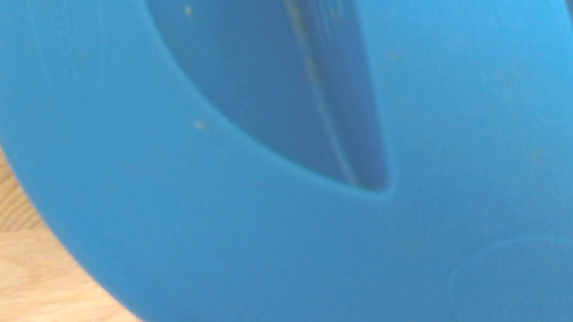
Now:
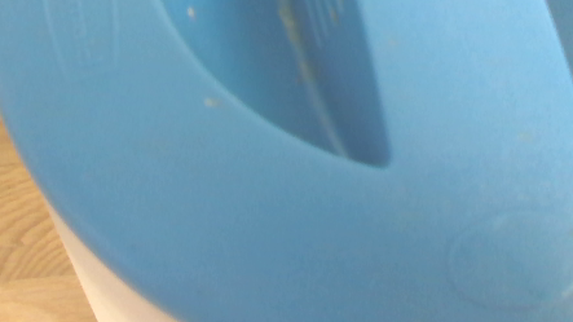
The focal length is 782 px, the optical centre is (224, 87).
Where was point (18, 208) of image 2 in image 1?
out of view
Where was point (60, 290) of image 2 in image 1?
[31, 244]
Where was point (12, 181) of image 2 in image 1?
out of view
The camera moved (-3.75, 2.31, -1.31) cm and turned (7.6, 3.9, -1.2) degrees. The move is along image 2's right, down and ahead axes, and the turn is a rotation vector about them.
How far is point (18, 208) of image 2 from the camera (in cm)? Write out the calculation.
Same point in image 1: out of view, so can't triangulate
Depth ≈ 34.4 cm
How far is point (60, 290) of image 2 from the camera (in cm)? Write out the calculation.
Same point in image 1: (31, 244)
Lens distortion: small
Corrected for the turn = (31, 244) rotated by (-7.6, -3.9, 1.2) degrees = (-39, 355)
Disparity in x = -39 - 60 = -99 px
Pixels from centre = -39 - 224 = -263 px
Depth = (focal length * move right - pixels from centre * move ahead) / disparity = (782 * (-3.75) - (-263) * (-1.31)) / (-99) = (-2932.5 - 344.53) / (-99) = -3277.03 / (-99) = 33.1 cm
